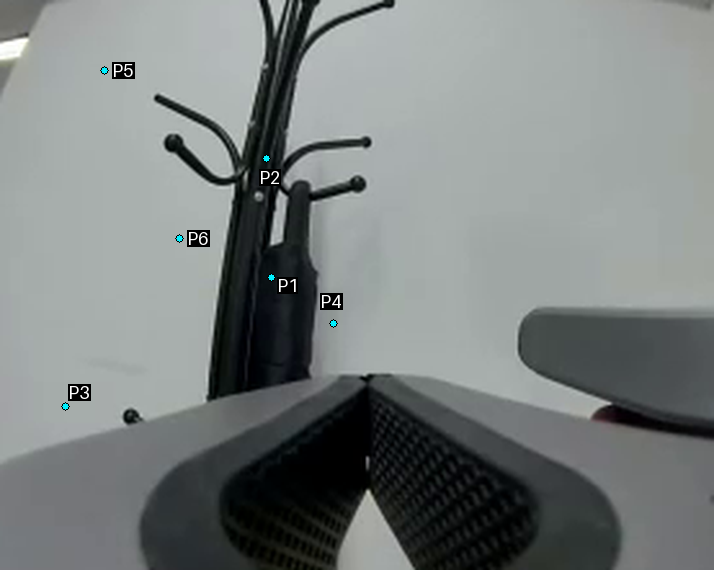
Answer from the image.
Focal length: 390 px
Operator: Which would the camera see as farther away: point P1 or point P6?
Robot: point P6
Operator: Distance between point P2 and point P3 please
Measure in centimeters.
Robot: 81.1 cm
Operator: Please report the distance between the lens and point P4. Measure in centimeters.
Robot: 77.9 cm
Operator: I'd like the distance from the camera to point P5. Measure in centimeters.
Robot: 92.5 cm
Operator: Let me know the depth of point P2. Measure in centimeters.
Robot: 47.0 cm
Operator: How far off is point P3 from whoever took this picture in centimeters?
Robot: 82.0 cm
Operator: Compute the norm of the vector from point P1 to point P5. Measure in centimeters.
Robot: 101.8 cm
